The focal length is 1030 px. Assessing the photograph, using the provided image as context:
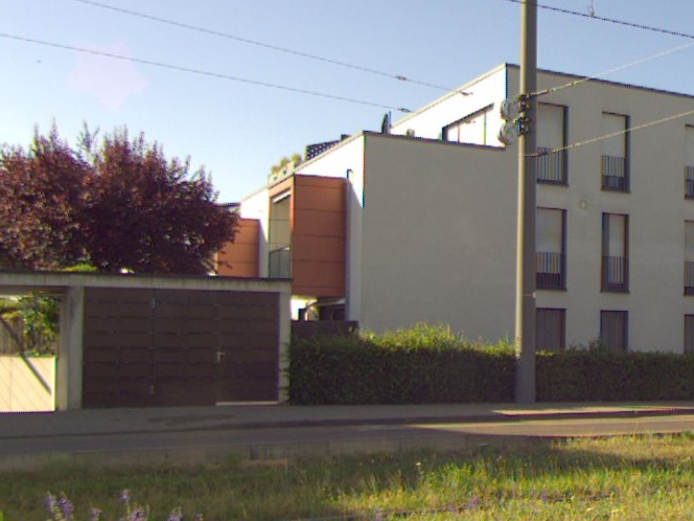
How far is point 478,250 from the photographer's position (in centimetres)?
2849

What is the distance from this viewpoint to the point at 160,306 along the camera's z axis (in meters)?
22.0

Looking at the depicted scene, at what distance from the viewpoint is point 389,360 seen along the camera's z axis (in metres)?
23.2

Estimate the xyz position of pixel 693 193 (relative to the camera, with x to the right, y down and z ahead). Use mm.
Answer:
(10920, -2096, 31385)

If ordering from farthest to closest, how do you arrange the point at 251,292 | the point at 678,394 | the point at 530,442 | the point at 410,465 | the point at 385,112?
the point at 385,112
the point at 678,394
the point at 251,292
the point at 530,442
the point at 410,465

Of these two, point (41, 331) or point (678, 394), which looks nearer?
point (678, 394)

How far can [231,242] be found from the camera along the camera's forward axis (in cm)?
3851

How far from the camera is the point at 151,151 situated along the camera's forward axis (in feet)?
102

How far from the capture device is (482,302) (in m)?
28.5

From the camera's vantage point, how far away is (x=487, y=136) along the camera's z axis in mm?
29991

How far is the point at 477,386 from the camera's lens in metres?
24.2

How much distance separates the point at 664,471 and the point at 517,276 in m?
13.9

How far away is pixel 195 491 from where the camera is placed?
919 cm

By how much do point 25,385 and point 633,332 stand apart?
1677 cm

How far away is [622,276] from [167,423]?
16458 millimetres

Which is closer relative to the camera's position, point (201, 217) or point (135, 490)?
point (135, 490)

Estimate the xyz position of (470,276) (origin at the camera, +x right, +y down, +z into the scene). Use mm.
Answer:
(3443, 416, 28391)

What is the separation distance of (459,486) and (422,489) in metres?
0.39

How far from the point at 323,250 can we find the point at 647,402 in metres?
9.94

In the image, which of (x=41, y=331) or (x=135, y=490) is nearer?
(x=135, y=490)

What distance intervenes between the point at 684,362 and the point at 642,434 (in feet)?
40.5

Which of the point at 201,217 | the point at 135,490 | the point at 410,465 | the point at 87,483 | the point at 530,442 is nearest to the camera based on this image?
the point at 135,490

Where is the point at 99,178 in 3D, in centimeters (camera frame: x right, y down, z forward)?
(-607, -198, 2796)
